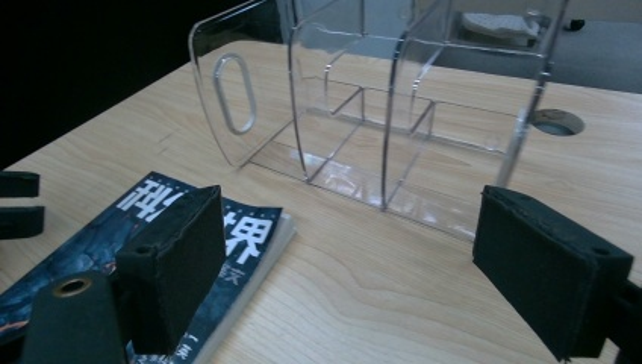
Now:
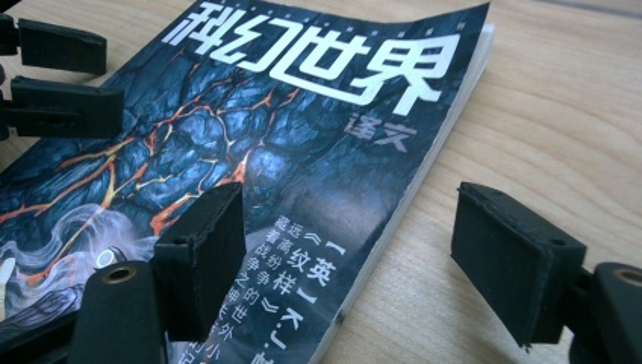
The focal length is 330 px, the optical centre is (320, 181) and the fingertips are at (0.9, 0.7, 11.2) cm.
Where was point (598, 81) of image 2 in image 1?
[345, 241]
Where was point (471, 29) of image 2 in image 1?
[275, 219]
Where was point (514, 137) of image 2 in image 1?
[299, 273]
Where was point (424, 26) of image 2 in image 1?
[261, 211]
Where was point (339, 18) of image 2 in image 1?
[224, 199]
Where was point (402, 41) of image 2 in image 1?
[250, 218]
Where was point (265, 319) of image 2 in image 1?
out of view
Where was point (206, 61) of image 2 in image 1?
[143, 223]
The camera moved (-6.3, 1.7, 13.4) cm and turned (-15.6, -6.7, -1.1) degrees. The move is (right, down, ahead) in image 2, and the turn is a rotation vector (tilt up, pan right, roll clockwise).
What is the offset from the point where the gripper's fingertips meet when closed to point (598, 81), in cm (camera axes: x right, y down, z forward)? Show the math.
Match in image 1: (345, 241)
Lens distortion: small
Without the rotation = (345, 241) rotated by (15.6, 6.7, 1.1) degrees = (384, 151)
Shift in x = 384 − 598 = -214 px
Pixels from centre = 384 − 320 = 64 px
Depth = (focal length × move right − pixels from centre × move ahead) ÷ shift = (330 × (-6.3) − 64 × 13.4) ÷ (-214) = (-2079 − 857.6) ÷ (-214) = -2936.6 ÷ (-214) = 13.7 cm
Right of the camera ≈ 11.7 cm
Down from the camera ≈ -4.2 cm
From the fingertips = (right, down, depth) − fingertips = (11.7, -4.2, 13.7) − (0.9, 0.7, 11.2) = (10.8, -4.9, 2.5) cm
If I closed now, would that point be between the fingertips? no
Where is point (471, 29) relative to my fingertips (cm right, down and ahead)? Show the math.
Match in image 1: (275, 219)
Lens distortion: small
Without the rotation = (275, 219) rotated by (15.6, 6.7, 1.1) degrees = (314, 128)
Shift in x = 314 − 471 = -157 px
Pixels from centre = 314 − 320 = -6 px
Depth = (focal length × move right − pixels from centre × move ahead) ÷ shift = (330 × (-6.3) − (-6) × 13.4) ÷ (-157) = (-2079 − (-80.4)) ÷ (-157) = -1998.6 ÷ (-157) = 12.7 cm
Right of the camera = (x − centre x) × depth ÷ focal length = (471 − 320) × 12.7 ÷ 330 = 5.8 cm
Down from the camera = (y − centre y) × depth ÷ focal length = (29 − 181) × 12.7 ÷ 330 = -5.8 cm
From the fingertips = (right, down, depth) − fingertips = (5.8, -5.8, 12.7) − (0.9, 0.7, 11.2) = (4.9, -6.5, 1.5) cm
If I closed now, would that point be between the fingertips? no
